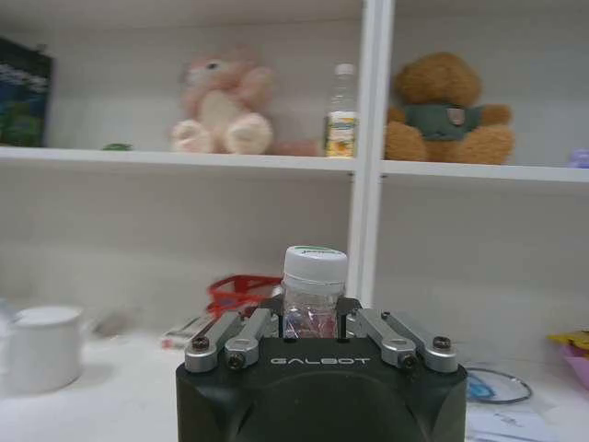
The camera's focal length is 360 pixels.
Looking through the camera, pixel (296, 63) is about 0.771 metres away.
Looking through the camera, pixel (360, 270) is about 0.525 metres away.
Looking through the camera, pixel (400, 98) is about 0.710 metres away.
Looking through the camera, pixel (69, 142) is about 0.886 metres away.
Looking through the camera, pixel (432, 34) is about 0.713 metres away.
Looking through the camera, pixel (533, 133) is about 0.689 metres away.
